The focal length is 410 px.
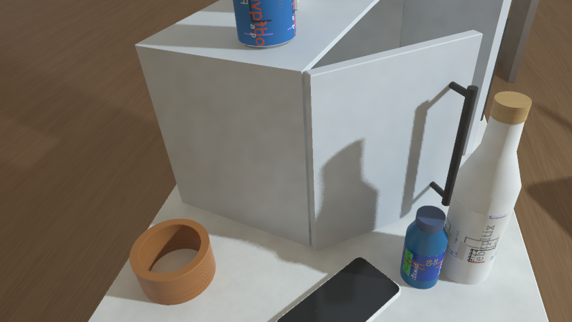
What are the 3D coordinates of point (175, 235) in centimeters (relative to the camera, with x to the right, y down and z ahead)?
(-14.7, 9.8, 53.6)

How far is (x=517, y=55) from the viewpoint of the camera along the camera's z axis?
7.346 feet

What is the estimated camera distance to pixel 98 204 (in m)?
1.745

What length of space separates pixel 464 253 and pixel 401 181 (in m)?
0.112

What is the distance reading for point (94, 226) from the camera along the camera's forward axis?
1.637 m

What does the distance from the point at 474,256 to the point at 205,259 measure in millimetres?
306

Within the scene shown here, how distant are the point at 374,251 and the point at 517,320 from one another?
0.170 m

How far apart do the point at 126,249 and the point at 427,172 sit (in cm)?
131.2

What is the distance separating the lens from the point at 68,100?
8.340ft

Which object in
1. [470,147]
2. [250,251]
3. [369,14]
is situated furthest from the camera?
[369,14]

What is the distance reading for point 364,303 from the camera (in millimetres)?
462

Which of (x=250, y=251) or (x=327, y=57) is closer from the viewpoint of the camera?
(x=250, y=251)

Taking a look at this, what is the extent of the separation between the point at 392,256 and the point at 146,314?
12.13 inches

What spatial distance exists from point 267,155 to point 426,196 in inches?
9.24

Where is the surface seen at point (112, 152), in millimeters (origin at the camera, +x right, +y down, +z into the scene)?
(-879, -44, 2051)

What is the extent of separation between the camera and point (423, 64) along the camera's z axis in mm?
425

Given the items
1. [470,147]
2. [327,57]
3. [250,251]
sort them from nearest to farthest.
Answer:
[250,251], [470,147], [327,57]

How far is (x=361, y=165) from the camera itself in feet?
1.556

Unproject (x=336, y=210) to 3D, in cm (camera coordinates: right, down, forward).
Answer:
(6.2, 6.1, 50.2)

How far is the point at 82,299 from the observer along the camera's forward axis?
1368 mm

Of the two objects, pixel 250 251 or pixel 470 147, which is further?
pixel 470 147

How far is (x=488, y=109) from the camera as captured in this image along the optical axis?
2133 millimetres
